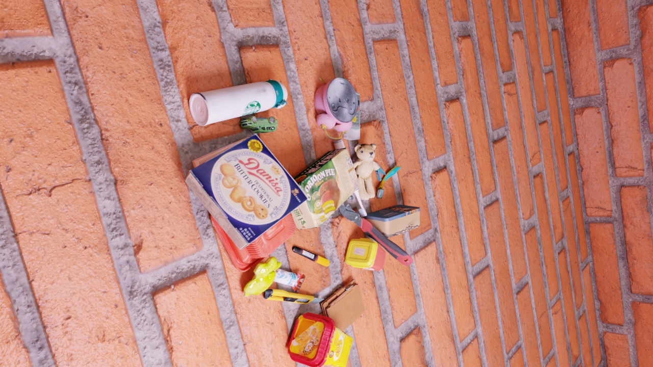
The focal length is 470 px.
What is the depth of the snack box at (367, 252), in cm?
126.0
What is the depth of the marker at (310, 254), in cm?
116.6
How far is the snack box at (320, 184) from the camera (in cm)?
114.0
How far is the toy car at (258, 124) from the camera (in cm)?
104.9
